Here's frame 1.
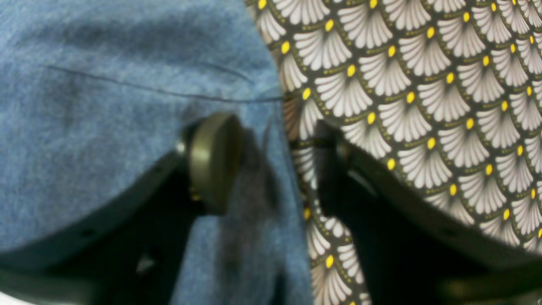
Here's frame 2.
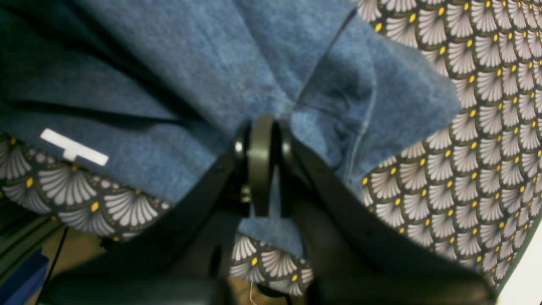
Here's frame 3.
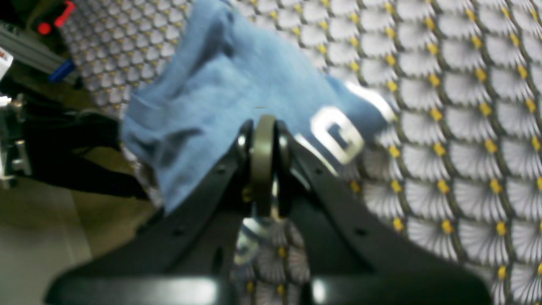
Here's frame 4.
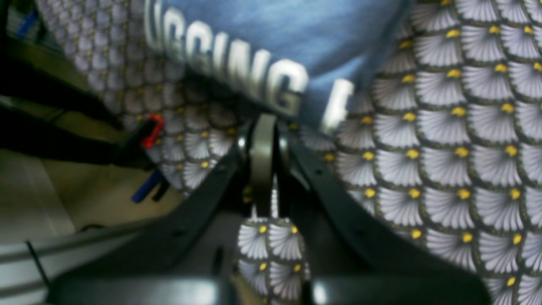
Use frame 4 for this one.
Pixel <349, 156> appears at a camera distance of 0.18 m.
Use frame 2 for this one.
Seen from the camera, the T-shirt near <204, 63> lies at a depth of 0.12 m.
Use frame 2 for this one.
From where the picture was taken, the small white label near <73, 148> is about 0.14 m away.
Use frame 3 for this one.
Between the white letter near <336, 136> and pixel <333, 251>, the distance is 0.09 m.
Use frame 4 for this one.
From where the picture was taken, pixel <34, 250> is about 0.20 m away.
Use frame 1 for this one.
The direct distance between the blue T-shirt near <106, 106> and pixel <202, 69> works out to 0.05 m.
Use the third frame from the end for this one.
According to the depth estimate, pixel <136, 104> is 0.14 m from the camera.
